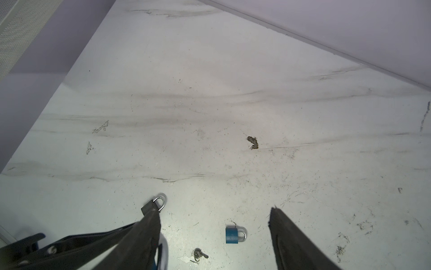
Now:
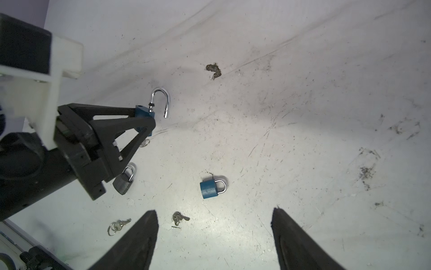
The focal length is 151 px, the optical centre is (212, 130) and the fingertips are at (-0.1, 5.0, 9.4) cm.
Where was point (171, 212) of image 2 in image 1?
[192, 247]
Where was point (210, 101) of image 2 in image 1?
[245, 165]
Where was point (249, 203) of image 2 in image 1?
[260, 254]
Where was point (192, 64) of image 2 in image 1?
[237, 130]
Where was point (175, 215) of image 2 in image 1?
[196, 251]
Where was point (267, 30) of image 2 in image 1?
[296, 130]
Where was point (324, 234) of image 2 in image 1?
out of view
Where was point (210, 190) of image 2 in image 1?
[234, 237]
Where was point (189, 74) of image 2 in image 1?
[233, 137]
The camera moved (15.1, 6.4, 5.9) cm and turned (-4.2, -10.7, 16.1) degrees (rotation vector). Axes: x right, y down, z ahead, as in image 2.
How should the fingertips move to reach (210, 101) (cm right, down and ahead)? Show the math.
Same point in image 1: (245, 165)
Lens distortion: small
Corrected for the turn = (245, 165) rotated by (4.2, 10.7, -16.1) degrees = (283, 140)
Parallax in x = 283 − 210 = 73 px
Pixels from centre = 283 − 212 = 71 px
Depth = (focal length × move right − pixels from centre × move ahead) / parallax = (151 × 15.1 − 71 × 5.9) / 73 = (2280.1 − 418.9) / 73 = 1861.2 / 73 = 25.5 cm
Right of the camera ≈ -0.4 cm
Down from the camera ≈ -4.5 cm
From the fingertips = (right, down, depth) − fingertips = (-0.4, -4.5, 25.5) − (-0.1, 5.0, 9.4) = (-0.3, -9.5, 16.1) cm
Between the fingers? no
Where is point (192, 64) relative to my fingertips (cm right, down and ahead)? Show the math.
Same point in image 1: (237, 130)
Lens distortion: small
Corrected for the turn = (237, 130) rotated by (4.2, 10.7, -16.1) degrees = (264, 107)
Parallax in x = 264 − 192 = 72 px
Pixels from centre = 264 − 212 = 52 px
Depth = (focal length × move right − pixels from centre × move ahead) / parallax = (151 × 15.1 − 52 × 5.9) / 72 = (2280.1 − 306.8) / 72 = 1973.3 / 72 = 27.4 cm
Right of the camera ≈ -3.7 cm
Down from the camera ≈ -11.3 cm
From the fingertips = (right, down, depth) − fingertips = (-3.7, -11.3, 27.4) − (-0.1, 5.0, 9.4) = (-3.6, -16.3, 18.0) cm
Between the fingers? no
